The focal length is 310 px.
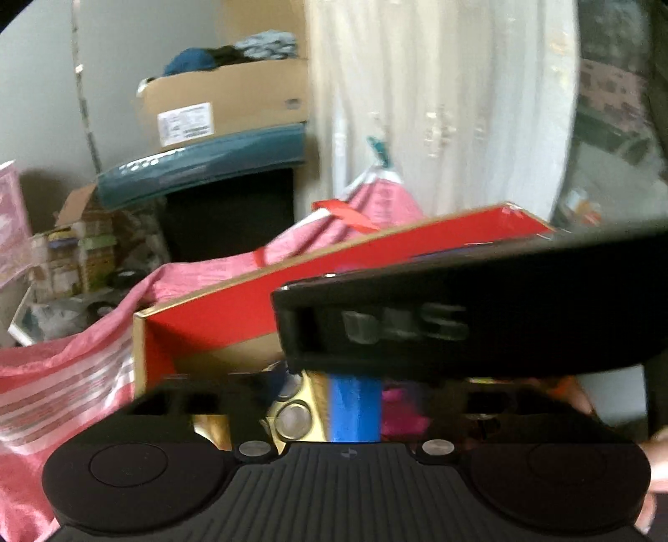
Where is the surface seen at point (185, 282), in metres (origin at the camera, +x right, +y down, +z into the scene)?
(-0.243, 0.000, 0.428)

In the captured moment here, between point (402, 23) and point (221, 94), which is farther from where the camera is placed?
point (221, 94)

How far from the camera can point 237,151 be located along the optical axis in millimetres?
450

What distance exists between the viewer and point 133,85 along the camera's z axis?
0.538m

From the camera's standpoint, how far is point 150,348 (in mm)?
228

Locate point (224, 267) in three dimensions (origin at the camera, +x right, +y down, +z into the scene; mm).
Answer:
(-188, -24, 456)

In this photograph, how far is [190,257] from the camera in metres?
0.620

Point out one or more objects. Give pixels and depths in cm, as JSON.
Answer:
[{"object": "red box", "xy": [250, 308], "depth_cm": 29.6}]

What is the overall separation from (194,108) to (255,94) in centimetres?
10.5

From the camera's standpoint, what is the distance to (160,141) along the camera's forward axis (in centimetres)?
39.0

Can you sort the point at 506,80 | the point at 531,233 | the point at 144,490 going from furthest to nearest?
the point at 506,80, the point at 531,233, the point at 144,490

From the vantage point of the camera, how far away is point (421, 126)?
0.460 meters

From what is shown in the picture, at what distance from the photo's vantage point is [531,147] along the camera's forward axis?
2.104 feet

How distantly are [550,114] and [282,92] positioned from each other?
615 millimetres

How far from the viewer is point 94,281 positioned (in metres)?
0.438

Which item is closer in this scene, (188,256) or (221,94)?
(221,94)

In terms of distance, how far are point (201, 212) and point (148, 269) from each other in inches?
6.27

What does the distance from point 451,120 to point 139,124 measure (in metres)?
0.753
